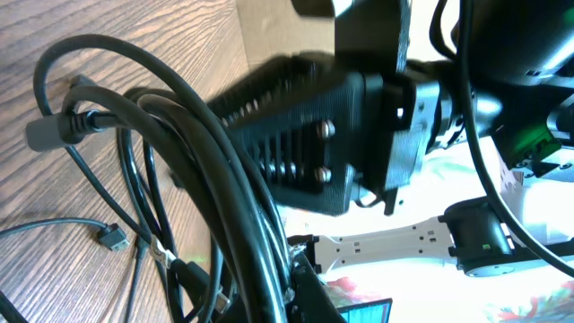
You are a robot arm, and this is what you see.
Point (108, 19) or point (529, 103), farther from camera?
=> Point (108, 19).
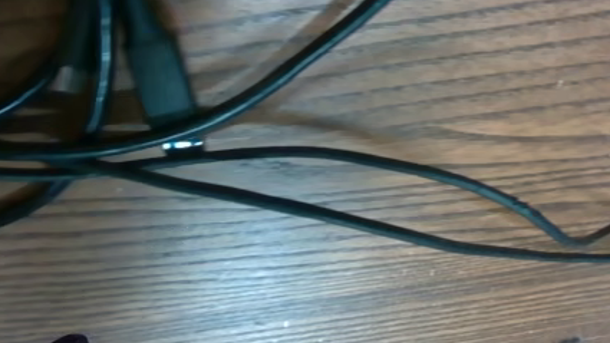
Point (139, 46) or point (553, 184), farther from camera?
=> Point (553, 184).
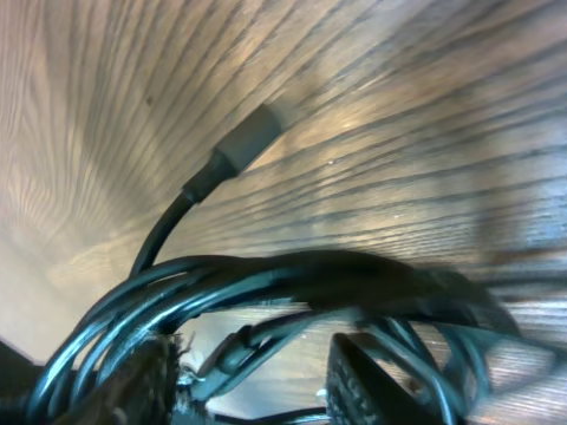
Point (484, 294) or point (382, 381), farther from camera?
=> Point (484, 294).
